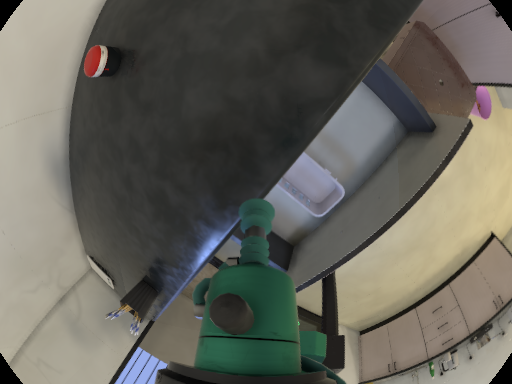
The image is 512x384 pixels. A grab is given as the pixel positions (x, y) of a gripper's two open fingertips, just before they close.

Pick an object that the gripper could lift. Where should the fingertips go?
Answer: [[98, 82], [108, 40]]

